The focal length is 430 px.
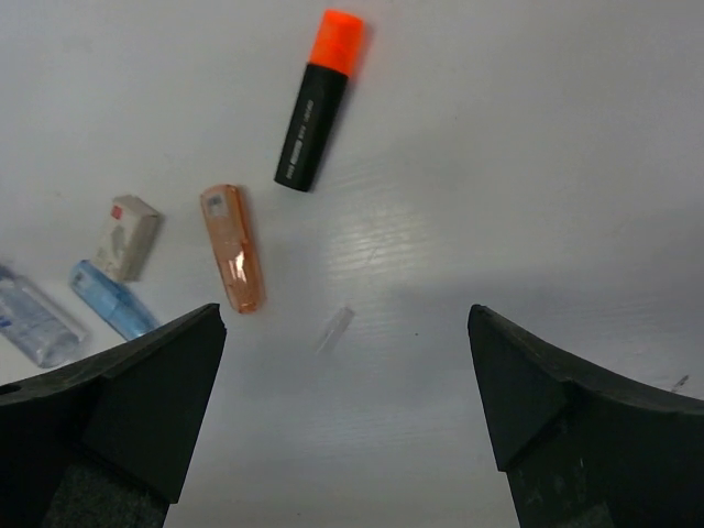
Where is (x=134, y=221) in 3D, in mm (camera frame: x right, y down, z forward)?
(-154, -27, 291)

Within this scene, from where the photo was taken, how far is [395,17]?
0.250m

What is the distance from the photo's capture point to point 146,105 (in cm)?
30.5

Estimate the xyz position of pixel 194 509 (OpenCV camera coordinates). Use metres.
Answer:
(-0.119, 0.177, 0.303)

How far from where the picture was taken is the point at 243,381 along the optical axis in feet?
0.944

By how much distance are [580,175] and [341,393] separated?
18.4 cm

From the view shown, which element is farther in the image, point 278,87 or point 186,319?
point 278,87

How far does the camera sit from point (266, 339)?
0.281 meters

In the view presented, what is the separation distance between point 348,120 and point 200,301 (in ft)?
0.514

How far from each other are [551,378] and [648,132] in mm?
189

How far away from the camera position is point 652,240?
0.704 feet

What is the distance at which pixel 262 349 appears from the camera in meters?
0.283

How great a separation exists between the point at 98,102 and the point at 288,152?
0.563 ft

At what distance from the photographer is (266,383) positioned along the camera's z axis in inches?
11.12

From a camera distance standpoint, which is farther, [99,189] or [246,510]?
[99,189]

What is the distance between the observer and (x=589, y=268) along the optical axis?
8.80 inches

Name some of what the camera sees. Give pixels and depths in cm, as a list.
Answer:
- orange-capped highlighter [314,111]: 25.2 cm

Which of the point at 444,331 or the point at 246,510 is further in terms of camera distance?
the point at 246,510
